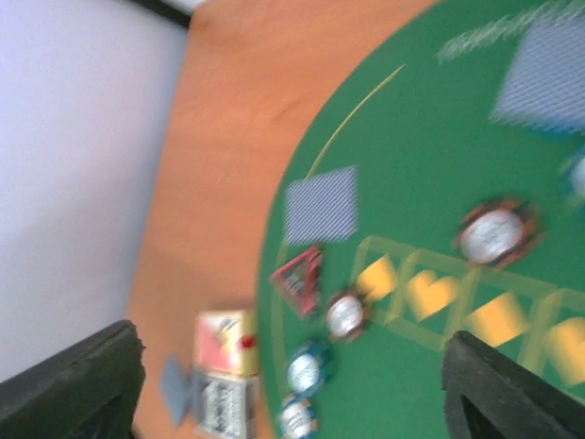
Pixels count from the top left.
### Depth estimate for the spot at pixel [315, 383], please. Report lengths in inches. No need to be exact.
12 inches.

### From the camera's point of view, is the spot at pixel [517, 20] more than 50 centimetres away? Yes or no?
No.

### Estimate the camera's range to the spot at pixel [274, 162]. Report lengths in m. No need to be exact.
0.41 metres.

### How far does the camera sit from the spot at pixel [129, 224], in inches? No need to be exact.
27 inches.

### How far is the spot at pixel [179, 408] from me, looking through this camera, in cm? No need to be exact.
49 centimetres.

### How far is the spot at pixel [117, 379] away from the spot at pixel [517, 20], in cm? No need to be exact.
30 centimetres.

